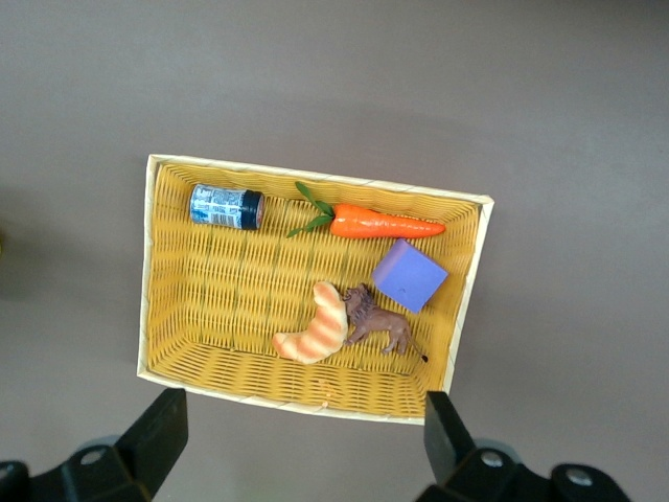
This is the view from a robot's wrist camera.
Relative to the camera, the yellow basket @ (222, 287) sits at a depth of 54 cm.
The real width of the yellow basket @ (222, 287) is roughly 38 cm.
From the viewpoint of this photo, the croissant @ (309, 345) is 52 cm away.
